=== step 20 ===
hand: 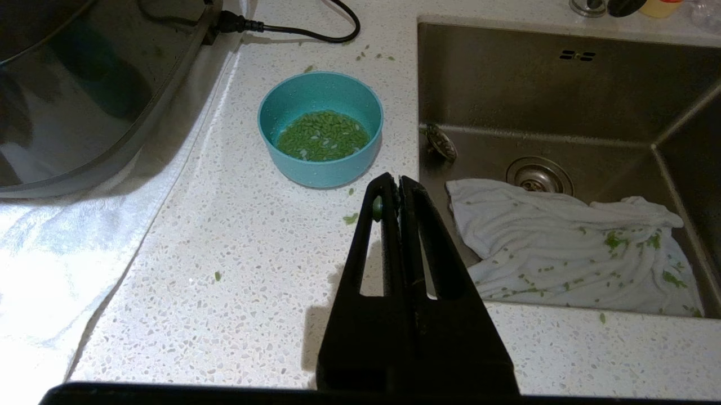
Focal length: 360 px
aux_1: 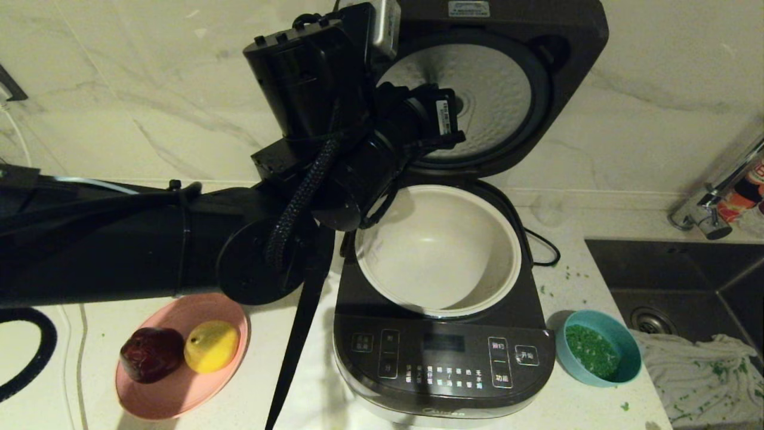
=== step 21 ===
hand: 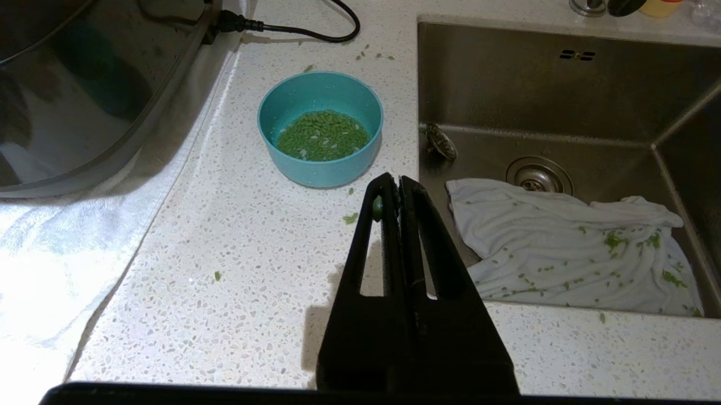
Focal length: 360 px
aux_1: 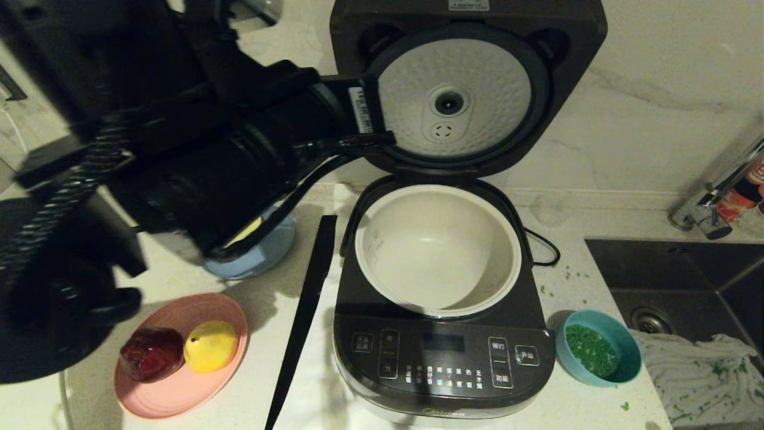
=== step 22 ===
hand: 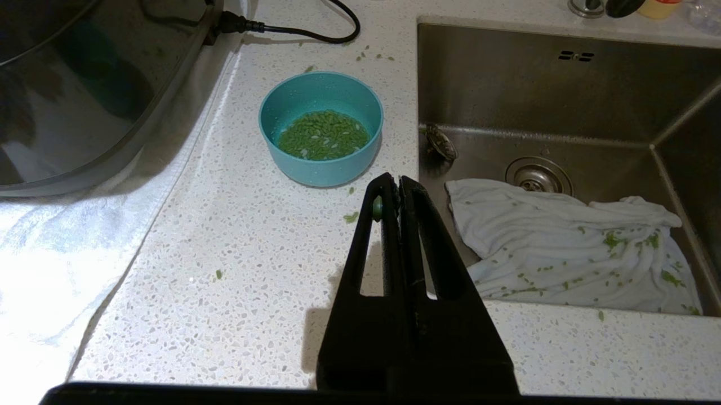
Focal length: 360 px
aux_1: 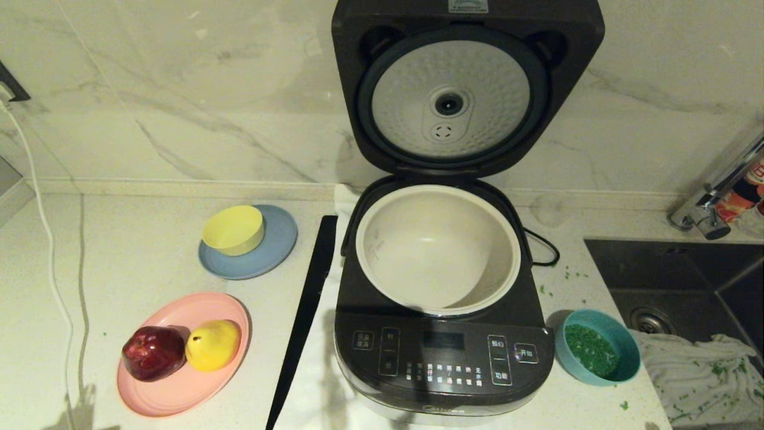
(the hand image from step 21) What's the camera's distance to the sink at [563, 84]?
approx. 530 mm
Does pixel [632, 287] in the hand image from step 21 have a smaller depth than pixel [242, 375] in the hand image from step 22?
no
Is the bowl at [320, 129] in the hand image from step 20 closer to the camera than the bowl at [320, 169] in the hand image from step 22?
no
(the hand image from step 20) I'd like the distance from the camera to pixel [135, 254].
approx. 287 mm
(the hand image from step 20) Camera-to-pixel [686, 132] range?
approx. 554 mm
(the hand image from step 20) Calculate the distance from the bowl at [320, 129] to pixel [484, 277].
approx. 276 mm
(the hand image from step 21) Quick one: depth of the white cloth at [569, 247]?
approx. 495 mm
